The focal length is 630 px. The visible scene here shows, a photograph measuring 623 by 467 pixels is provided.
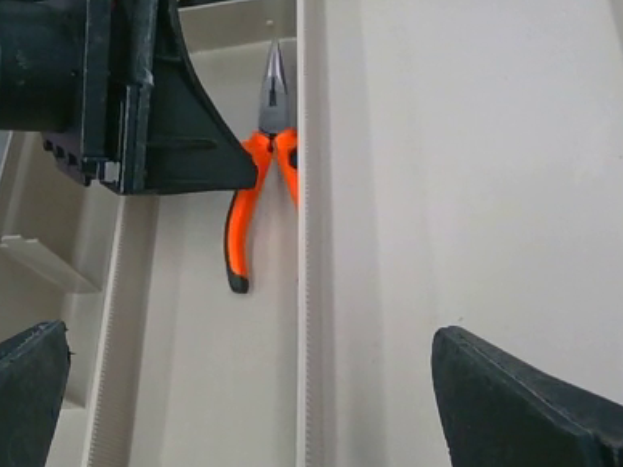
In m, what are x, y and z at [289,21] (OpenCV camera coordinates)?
(-0.015, -0.145, 0.439)

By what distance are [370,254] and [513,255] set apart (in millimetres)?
62

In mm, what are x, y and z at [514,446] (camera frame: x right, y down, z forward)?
(33, 35, 104)

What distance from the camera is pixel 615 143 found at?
301 mm

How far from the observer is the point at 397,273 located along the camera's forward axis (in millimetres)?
289

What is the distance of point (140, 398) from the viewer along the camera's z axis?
0.350 meters

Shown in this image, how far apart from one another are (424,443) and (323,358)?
5.3cm

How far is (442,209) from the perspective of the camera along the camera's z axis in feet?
0.984

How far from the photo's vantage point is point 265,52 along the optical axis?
0.452 metres

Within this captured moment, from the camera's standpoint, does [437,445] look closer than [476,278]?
Yes

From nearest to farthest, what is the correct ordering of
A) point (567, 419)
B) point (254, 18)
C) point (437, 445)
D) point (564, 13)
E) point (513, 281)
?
point (567, 419) → point (437, 445) → point (513, 281) → point (564, 13) → point (254, 18)

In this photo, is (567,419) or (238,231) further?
(238,231)

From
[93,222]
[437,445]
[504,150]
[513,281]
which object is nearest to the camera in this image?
[437,445]

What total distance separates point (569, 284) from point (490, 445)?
0.583 ft

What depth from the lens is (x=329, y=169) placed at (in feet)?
1.044

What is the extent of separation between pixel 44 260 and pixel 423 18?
32.1cm

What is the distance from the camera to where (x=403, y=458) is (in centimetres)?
25.1

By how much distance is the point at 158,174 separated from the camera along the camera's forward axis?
0.302 meters

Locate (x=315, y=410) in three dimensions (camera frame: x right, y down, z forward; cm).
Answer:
(0.1, 6.9, 24.4)

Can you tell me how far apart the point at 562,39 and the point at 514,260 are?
126mm

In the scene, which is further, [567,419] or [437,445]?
[437,445]

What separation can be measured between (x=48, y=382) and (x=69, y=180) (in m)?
0.453

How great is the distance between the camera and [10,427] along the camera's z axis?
11.0 cm
